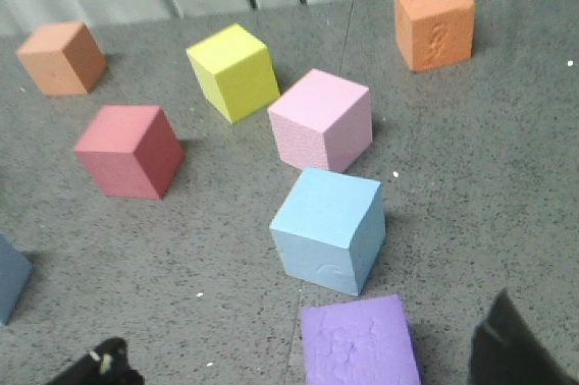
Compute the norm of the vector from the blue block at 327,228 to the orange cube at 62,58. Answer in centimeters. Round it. 41 cm.
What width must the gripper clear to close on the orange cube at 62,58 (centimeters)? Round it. 8 cm.
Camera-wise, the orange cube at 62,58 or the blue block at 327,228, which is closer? The blue block.
